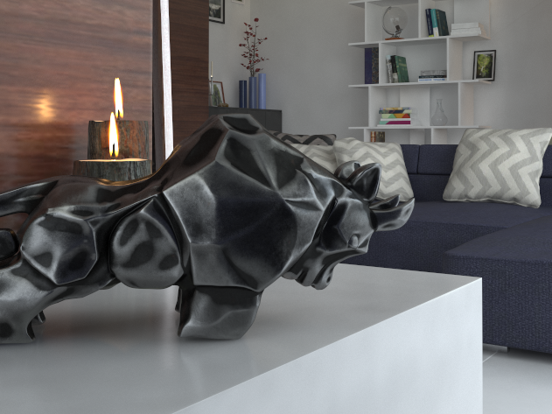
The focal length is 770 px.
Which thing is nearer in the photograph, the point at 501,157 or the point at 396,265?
the point at 396,265

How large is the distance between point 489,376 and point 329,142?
257 centimetres

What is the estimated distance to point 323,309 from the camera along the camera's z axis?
61cm

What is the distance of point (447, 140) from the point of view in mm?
6392

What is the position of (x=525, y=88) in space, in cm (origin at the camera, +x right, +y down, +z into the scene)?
(197, -93, 599)

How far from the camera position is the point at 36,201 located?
1.70 feet

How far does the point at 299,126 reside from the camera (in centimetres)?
721

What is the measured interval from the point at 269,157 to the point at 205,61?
19.3ft

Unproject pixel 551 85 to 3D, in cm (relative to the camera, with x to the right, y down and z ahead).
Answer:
(214, -94, 587)

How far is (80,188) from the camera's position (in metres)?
0.51

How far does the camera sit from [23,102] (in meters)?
0.81

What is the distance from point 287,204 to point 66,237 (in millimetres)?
140

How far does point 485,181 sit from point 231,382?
11.5 feet

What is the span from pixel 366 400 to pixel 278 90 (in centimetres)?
687

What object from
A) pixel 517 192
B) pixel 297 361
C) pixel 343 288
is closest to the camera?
pixel 297 361

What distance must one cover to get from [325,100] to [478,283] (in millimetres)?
6383

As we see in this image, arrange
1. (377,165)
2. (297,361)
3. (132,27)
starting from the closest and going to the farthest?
(297,361)
(377,165)
(132,27)

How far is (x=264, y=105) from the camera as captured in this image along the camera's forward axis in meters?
7.29

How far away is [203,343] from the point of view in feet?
1.68

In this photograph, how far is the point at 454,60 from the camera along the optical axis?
6.10 meters

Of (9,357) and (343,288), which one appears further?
(343,288)

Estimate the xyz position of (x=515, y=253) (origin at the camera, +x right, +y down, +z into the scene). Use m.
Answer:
(0.72, 0.14, 2.34)

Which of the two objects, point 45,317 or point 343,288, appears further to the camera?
point 343,288
